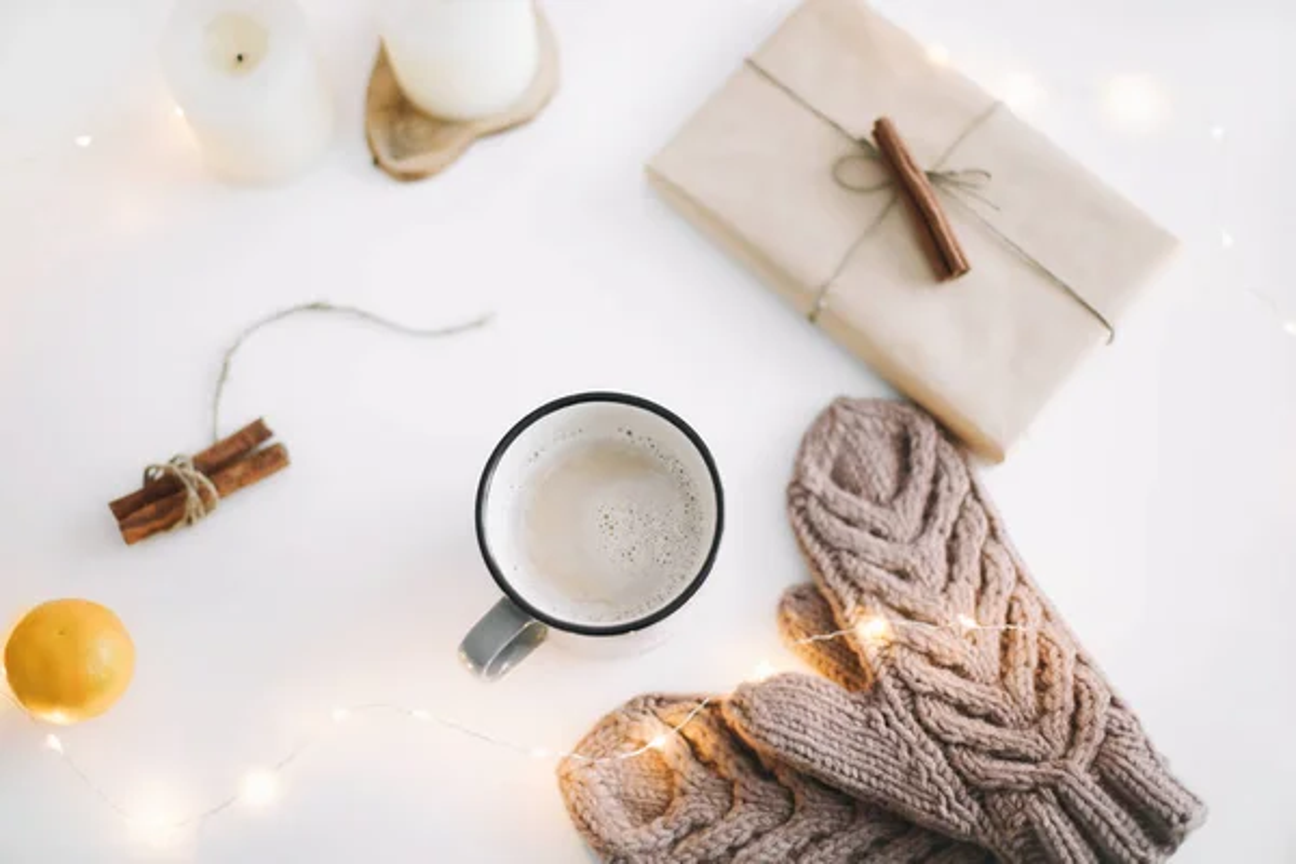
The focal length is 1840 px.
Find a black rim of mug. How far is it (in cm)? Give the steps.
Location: (560, 407)
Opposite edges: (547, 402), (651, 625)
Size in pixels = sqrt((651 - 547)^2 + (625 - 402)^2) = 246 px
Physical size: about 8.5 cm
Depth = focal length * physical size / size in pixels = 1840 * 8.5 / 246 = 63.6 cm
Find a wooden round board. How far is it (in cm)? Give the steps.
Location: (435, 135)
Opposite edges: (370, 145), (556, 78)
Size in pixels = sqrt((556 - 370)^2 + (145 - 78)^2) = 198 px
Physical size: about 7.8 cm
Depth = focal length * physical size / size in pixels = 1840 * 7.8 / 198 = 72.5 cm
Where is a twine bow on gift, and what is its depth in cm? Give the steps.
Location: (925, 201)
Opposite edges: (748, 63), (1115, 331)
Size in pixels = sqrt((1115 - 748)^2 + (331 - 63)^2) = 454 px
Physical size: about 17.4 cm
Depth = focal length * physical size / size in pixels = 1840 * 17.4 / 454 = 70.5 cm
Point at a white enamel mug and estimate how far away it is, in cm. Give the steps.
Location: (513, 560)
Opposite edges: (478, 675), (662, 407)
Size in pixels = sqrt((662 - 478)^2 + (675 - 407)^2) = 325 px
Physical size: about 11.4 cm
Depth = focal length * physical size / size in pixels = 1840 * 11.4 / 325 = 64.5 cm
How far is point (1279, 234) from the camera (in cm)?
72.7
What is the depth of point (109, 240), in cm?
72.2
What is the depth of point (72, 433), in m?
0.704
